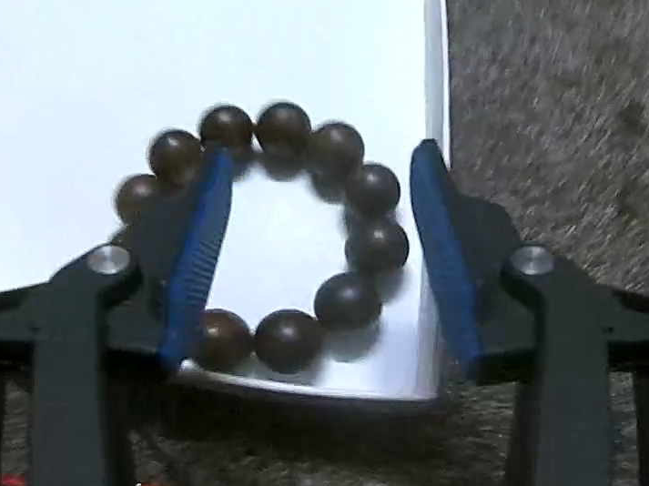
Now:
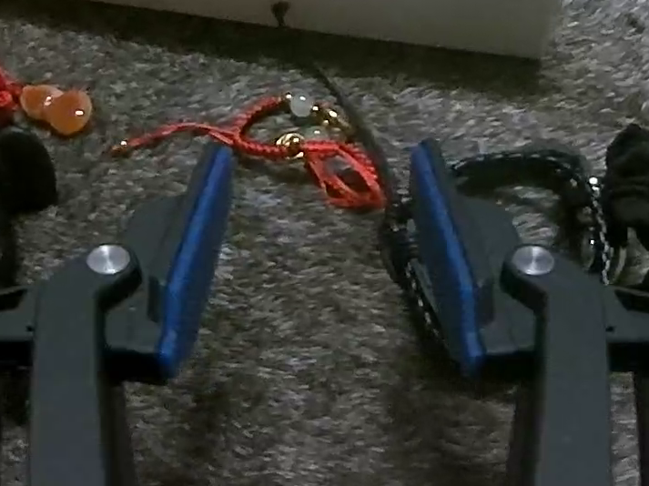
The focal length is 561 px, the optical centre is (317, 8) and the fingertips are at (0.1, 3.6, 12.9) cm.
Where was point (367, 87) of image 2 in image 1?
[197, 454]
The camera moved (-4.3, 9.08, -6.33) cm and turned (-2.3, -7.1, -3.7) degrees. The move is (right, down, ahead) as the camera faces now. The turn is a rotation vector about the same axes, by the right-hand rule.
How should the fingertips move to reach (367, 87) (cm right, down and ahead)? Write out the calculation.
In image 1: (197, 454)
Lens distortion: too large to triangulate
Depth by eye: about 18.9 cm
Right of the camera = (x - centre x) * depth / focal length = (367 - 317) * 18.9 / 561 = 1.7 cm
Down from the camera = (y - centre y) * depth / focal length = (87 - 8) * 18.9 / 561 = 2.7 cm
Offset = (right, down, depth) - fingertips = (1.7, 2.7, 18.9) - (0.1, 3.6, 12.9) = (1.6, -0.9, 6.0) cm
Would closing now pinch that exact spot? no
